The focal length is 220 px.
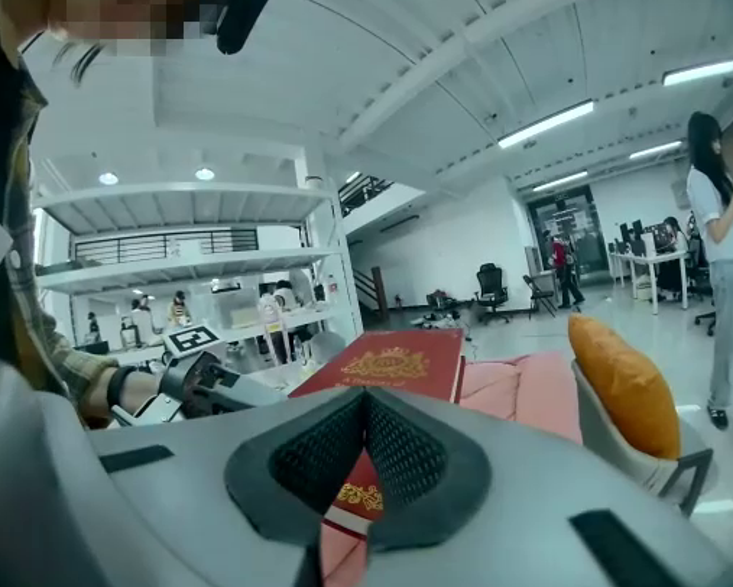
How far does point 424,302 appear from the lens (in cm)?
518.0

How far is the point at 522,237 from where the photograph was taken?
3.600 metres

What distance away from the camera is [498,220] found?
12.512 ft

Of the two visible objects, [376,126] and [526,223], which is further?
[526,223]

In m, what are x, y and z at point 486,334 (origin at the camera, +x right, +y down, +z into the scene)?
(1.974, 0.703, 3.330)

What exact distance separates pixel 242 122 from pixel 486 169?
4.002 meters

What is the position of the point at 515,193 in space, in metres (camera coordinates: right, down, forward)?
(3.302, -2.171, 3.958)

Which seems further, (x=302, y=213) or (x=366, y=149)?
(x=366, y=149)

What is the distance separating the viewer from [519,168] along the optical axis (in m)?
3.414

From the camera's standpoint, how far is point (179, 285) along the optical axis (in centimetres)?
129.7

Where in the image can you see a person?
(723,278)

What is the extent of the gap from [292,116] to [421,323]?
3.446 m

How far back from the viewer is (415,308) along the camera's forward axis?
532.2 cm

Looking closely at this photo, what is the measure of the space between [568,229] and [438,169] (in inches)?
150.07

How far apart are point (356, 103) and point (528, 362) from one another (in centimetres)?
244.1

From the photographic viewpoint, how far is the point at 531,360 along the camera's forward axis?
1.610 feet

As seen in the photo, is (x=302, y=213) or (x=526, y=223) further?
(x=526, y=223)

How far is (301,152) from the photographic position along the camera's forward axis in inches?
76.20
